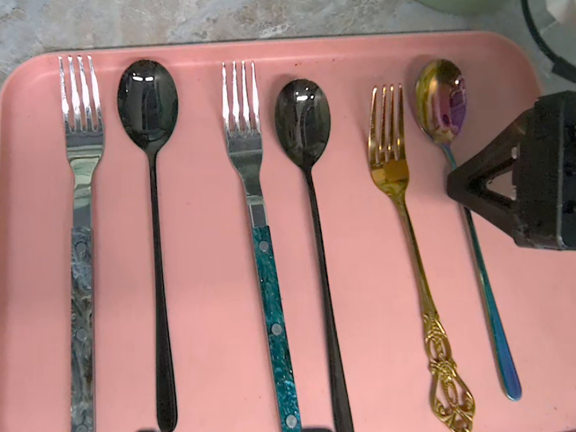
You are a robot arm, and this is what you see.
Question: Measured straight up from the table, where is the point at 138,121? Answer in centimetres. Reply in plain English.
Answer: It's 1.6cm up.

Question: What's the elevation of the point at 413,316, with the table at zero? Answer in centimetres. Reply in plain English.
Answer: Its height is 0.0cm.

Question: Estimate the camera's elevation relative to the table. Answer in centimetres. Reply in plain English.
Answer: The camera is at 27.5cm.

